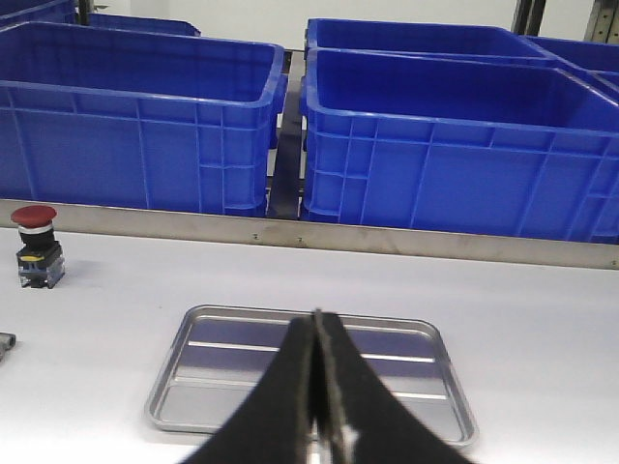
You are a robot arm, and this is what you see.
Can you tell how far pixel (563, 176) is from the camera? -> ~0.560 meters
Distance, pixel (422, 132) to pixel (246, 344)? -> ~0.299 meters
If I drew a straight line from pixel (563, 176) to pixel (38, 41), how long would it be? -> ~0.797 meters
